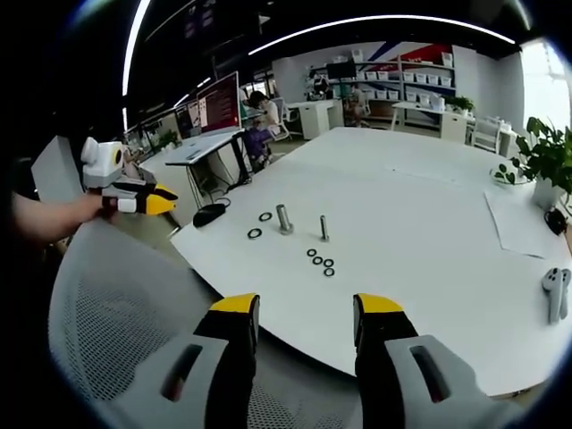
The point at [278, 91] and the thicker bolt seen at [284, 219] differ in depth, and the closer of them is the thicker bolt seen at [284, 219].
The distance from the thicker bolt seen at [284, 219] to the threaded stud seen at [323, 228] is 0.09 m.
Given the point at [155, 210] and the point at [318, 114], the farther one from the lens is the point at [318, 114].
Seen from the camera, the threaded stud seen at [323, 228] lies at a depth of 0.36 m.
